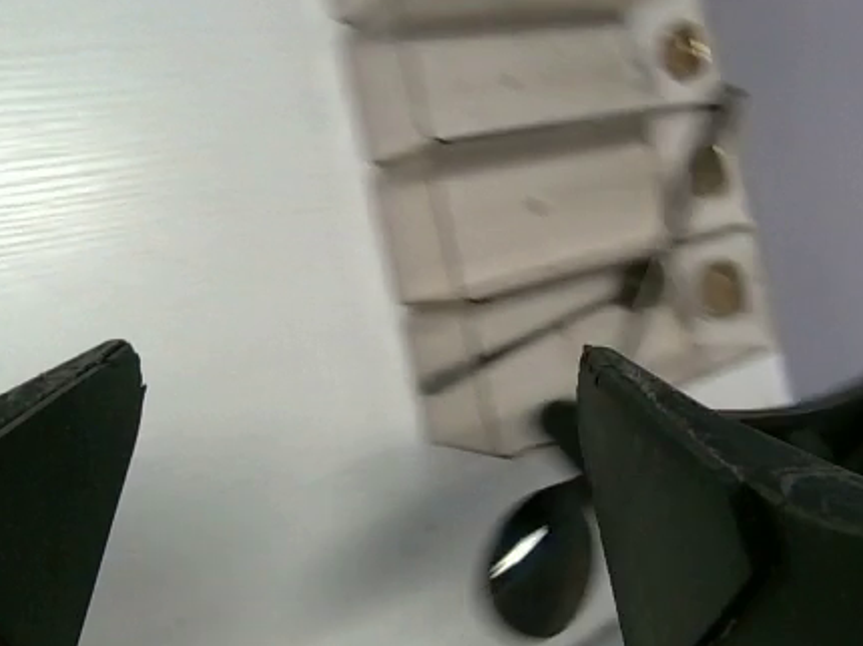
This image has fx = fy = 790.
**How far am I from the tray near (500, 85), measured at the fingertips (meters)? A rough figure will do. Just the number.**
0.36

